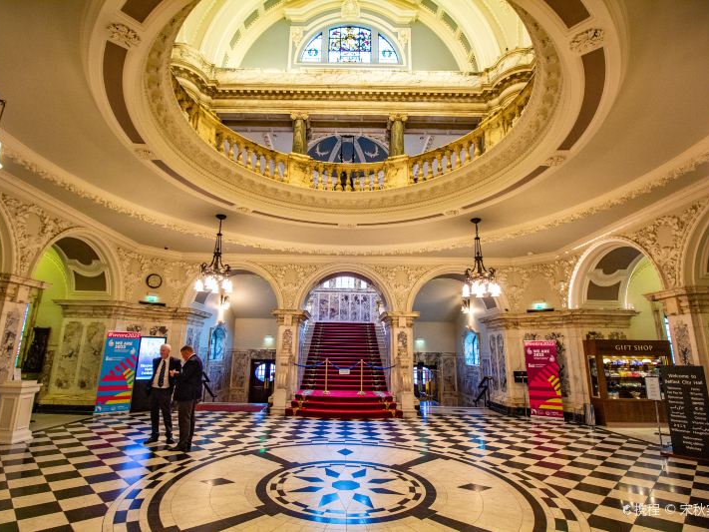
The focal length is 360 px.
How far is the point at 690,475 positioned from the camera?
190 inches

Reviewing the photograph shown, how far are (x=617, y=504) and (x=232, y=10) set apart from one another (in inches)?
459

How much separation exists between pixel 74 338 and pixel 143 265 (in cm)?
229

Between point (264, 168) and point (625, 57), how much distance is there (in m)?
5.73

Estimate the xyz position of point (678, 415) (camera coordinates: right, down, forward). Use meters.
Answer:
(5.02, 2.32, 5.86)

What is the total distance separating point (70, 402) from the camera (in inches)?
320

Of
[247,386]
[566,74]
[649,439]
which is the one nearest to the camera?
[566,74]

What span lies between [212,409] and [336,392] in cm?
325

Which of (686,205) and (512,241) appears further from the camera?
(512,241)

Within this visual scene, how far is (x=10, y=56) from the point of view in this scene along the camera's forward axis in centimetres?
346

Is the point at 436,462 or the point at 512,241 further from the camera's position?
the point at 512,241

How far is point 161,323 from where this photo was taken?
9.27 meters

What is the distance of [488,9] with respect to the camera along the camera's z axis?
8874 mm

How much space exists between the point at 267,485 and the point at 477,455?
3168mm

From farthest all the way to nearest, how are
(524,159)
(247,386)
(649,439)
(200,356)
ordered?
(247,386), (200,356), (649,439), (524,159)

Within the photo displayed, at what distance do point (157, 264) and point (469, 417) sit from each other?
8836 mm

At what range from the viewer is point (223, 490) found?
3.74m

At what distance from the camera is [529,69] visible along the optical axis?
8098mm

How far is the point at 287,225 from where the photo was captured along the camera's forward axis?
8.11 metres

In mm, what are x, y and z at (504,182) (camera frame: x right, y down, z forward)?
(2500, -1408, 6215)

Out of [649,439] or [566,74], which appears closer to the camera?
[566,74]

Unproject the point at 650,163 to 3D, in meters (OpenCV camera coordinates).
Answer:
(4.29, -1.49, 5.46)

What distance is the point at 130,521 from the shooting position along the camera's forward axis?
299 cm
